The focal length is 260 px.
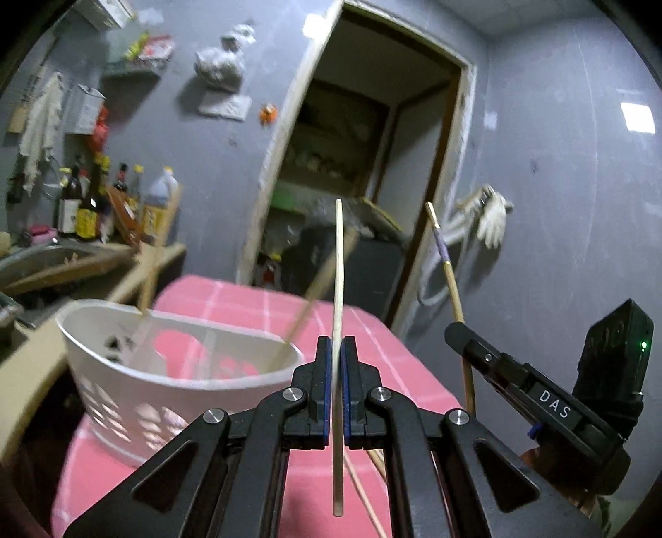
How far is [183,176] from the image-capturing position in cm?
69.1

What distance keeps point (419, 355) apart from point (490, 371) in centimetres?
109.6

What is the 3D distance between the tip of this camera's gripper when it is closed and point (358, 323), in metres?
0.430

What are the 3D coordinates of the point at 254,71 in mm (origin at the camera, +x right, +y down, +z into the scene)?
(-269, -717, 628)

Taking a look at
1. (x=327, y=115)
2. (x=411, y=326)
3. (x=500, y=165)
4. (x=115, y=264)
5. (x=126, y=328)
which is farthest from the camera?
(x=327, y=115)

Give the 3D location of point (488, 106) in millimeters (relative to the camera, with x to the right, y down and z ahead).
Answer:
(755, -840, 842)

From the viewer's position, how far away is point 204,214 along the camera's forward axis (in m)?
0.755

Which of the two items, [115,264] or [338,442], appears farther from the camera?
[115,264]

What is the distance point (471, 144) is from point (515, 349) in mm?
876

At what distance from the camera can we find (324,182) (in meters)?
2.068

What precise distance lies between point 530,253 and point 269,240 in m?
1.853

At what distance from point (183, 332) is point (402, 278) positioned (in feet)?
3.514

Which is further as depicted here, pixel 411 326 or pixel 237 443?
pixel 411 326

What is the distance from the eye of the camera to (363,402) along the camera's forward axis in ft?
0.246

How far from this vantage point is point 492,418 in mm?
650

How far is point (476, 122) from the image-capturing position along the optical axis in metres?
0.871

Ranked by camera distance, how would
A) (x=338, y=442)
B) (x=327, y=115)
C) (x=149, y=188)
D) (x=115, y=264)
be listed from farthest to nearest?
(x=327, y=115) > (x=149, y=188) > (x=115, y=264) > (x=338, y=442)

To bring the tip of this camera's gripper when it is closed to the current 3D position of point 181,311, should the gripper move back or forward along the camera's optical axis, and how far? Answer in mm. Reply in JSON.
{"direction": "forward", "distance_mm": 227}

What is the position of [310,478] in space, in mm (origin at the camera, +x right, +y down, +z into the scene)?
(-20, 186, 184)

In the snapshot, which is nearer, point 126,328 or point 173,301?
point 126,328

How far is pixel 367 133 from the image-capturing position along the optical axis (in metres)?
1.983

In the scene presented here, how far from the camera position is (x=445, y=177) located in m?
0.970

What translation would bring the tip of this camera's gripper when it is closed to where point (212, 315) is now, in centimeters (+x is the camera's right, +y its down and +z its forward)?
(-19.9, 2.5, 25.6)

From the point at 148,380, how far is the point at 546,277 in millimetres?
917

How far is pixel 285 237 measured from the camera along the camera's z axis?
2.068 metres

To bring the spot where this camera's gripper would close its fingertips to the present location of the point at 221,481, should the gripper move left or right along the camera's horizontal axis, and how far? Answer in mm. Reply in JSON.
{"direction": "left", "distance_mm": 31}

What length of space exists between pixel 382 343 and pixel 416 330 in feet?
2.307
